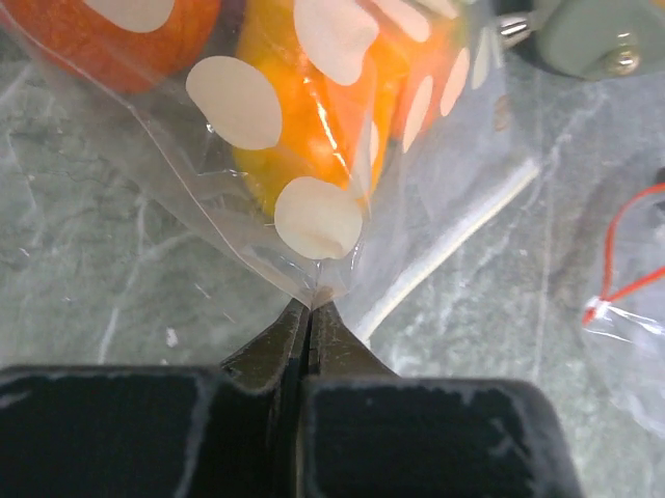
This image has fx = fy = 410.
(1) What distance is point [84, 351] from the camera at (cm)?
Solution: 14.7 cm
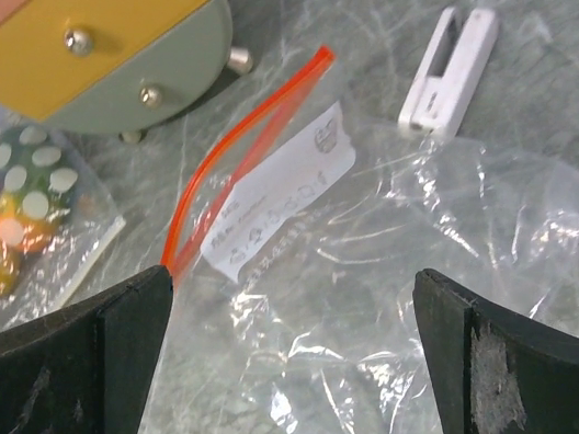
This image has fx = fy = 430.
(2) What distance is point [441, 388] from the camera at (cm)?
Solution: 11.7 cm
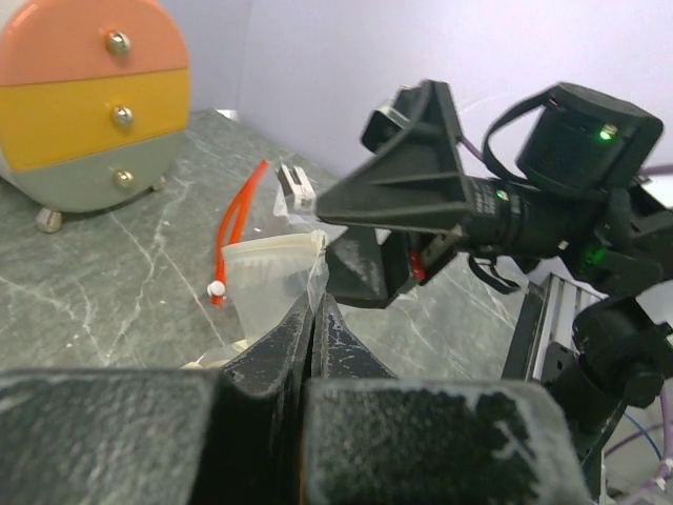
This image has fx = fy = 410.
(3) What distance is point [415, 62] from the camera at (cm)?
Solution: 66.5 cm
